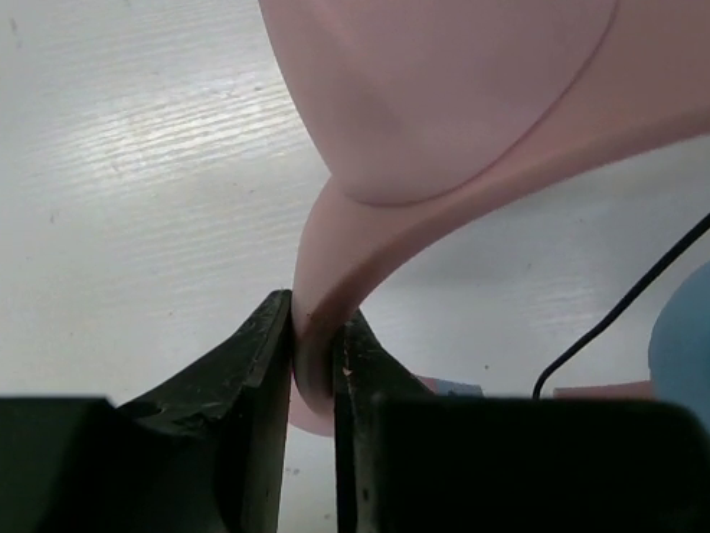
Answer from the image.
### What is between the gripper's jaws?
The tip of a smooth pink object

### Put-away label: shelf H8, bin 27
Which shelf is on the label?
The label says shelf H8.

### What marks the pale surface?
It has faint, fine parallel lines and a few small dark specks.

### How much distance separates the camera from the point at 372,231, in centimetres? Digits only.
9.7

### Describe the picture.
A black gripper holds the narrow end of a smooth pink object above a pale surface, with a thin black cord and part of a rounded blue object at the right.

